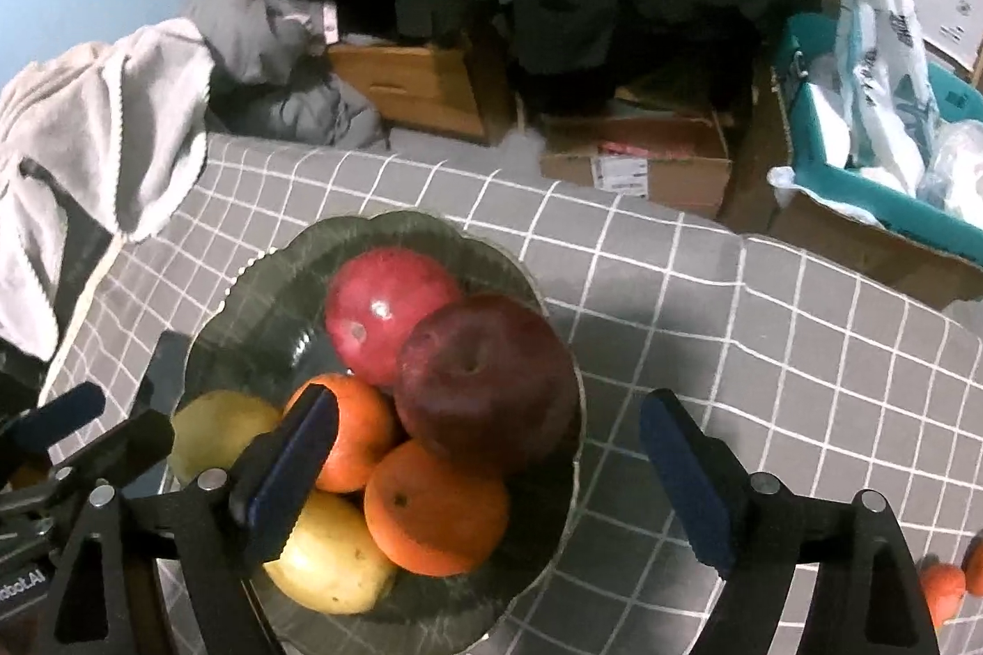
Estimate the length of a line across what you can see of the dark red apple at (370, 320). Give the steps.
Real size ≈ 6.5 cm
Edges: (341, 357), (423, 254)
Apparent size = √((423 − 341)² + (357 − 254)²) = 132 px
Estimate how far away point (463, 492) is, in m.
0.156
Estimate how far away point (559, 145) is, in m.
0.658
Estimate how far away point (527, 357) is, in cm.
14.0
